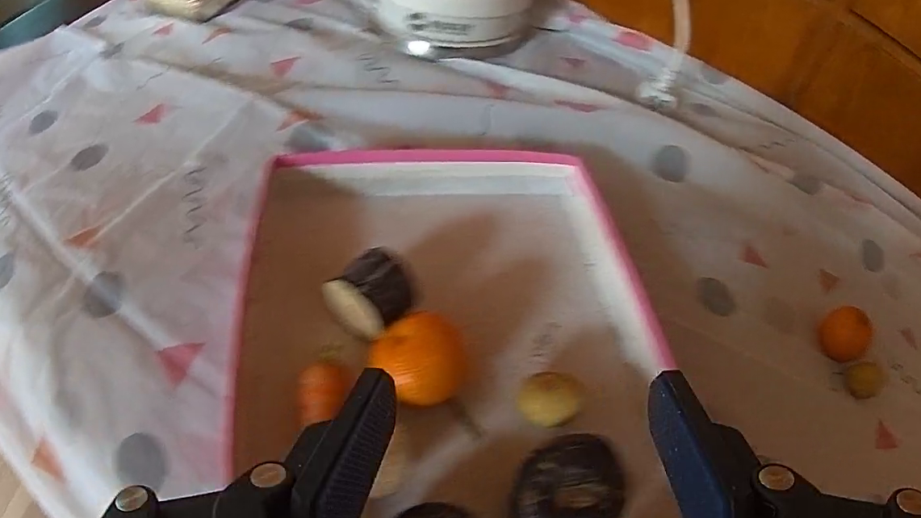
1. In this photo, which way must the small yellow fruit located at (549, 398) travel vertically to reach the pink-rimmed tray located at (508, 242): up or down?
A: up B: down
A
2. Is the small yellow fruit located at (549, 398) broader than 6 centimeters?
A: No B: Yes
A
